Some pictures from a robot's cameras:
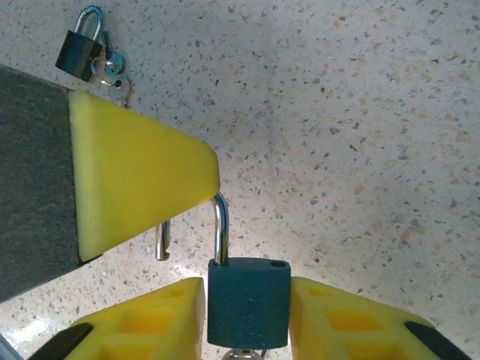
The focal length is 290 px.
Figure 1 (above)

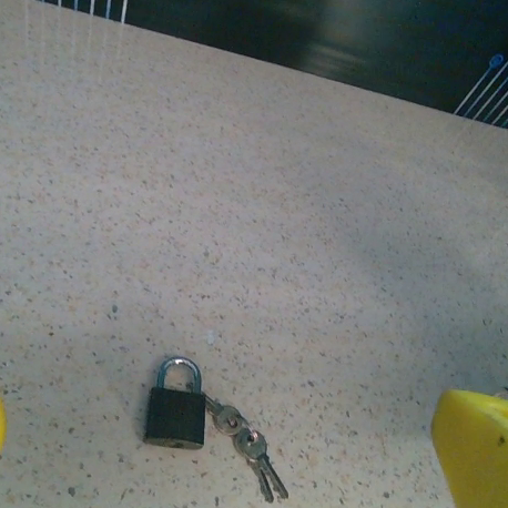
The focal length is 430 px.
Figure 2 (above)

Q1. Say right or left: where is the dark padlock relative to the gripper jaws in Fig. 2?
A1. left

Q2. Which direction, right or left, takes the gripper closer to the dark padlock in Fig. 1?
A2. left

